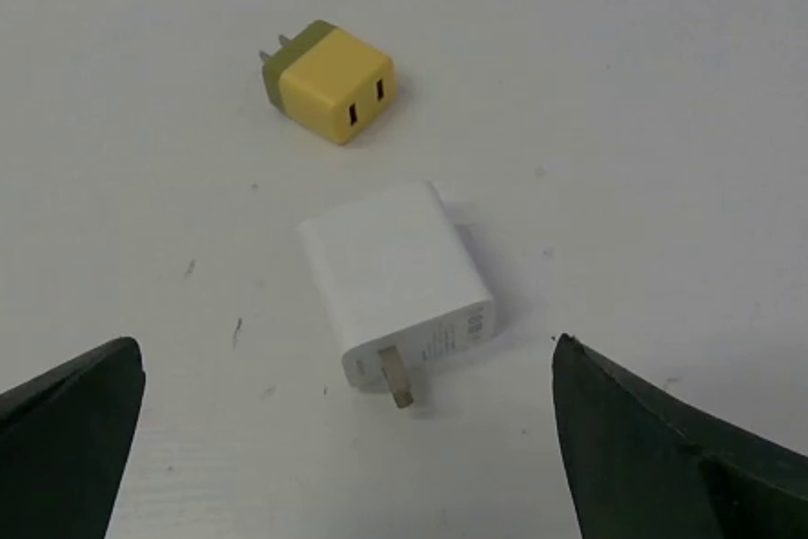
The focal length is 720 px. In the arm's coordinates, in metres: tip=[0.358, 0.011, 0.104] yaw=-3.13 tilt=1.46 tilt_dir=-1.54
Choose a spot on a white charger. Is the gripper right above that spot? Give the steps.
White charger: at (403, 290)
Where the gripper would land: (392, 494)
Error right in the image ≈ 0.008 m
Error up in the image ≈ 0.059 m
Image right, in the arm's axes = (cos(yaw), sin(yaw)) = (cos(-3.13), sin(-3.13)) = (-1.000, -0.012)
Image up, in the arm's axes = (-sin(yaw), cos(yaw)) = (0.012, -1.000)
Move = error right × image right + error up × image up = 0.008 × (-1.000, -0.012) + 0.059 × (0.012, -1.000) = (-0.007, -0.059) m
Goal = tip + move = (0.358, 0.011) + (-0.007, -0.059) = (0.351, -0.048) m
Distance to move = √((-0.007)² + (-0.059)²) = 0.059 m
Lined up (within 0.02 m)? 0.059 ≥ 0.02, so no
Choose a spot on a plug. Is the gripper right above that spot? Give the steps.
Plug: at (326, 77)
Where the gripper would land: (392, 494)
Error right in the image ≈ -0.023 m
Error up in the image ≈ 0.167 m
Image right, in the arm's axes = (cos(yaw), sin(yaw)) = (cos(-3.13), sin(-3.13)) = (-1.000, -0.012)
Image up, in the arm's axes = (-sin(yaw), cos(yaw)) = (0.012, -1.000)
Move = error right × image right + error up × image up = -0.023 × (-1.000, -0.012) + 0.167 × (0.012, -1.000) = (0.025, -0.167) m
Goal = tip + move = (0.358, 0.011) + (0.025, -0.167) = (0.383, -0.156) m
Distance to move = √(0.025² + (-0.167)²) = 0.169 m
Lined up (within 0.02 m)? 0.169 ≥ 0.02, so no
